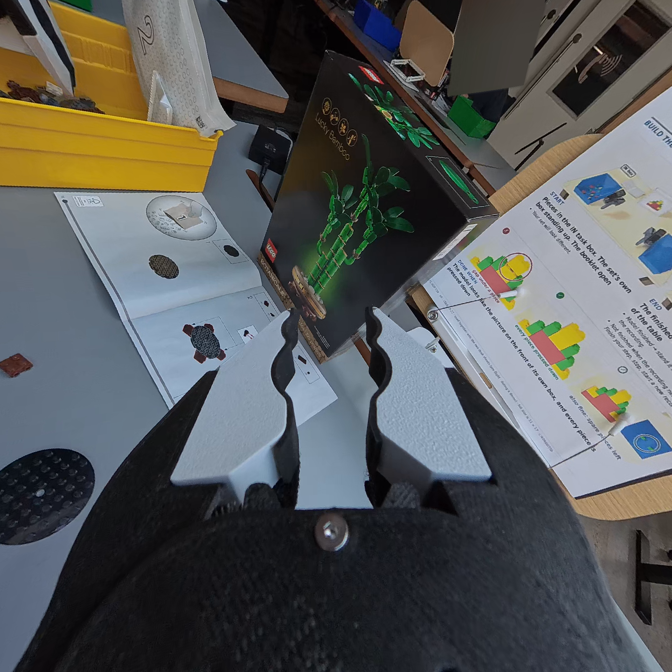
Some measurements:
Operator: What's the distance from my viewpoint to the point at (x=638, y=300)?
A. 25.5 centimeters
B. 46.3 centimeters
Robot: A.
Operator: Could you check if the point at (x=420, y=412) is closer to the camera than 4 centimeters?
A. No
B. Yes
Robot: A.
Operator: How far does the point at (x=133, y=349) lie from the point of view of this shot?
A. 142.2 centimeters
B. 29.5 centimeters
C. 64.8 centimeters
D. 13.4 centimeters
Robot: B.
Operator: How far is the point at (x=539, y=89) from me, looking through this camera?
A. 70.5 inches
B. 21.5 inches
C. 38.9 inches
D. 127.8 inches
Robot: D.
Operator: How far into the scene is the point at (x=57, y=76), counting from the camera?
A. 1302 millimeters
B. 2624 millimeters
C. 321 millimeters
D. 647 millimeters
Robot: C.
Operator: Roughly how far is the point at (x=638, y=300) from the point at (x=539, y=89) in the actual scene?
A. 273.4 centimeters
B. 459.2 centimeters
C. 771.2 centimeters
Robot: B.
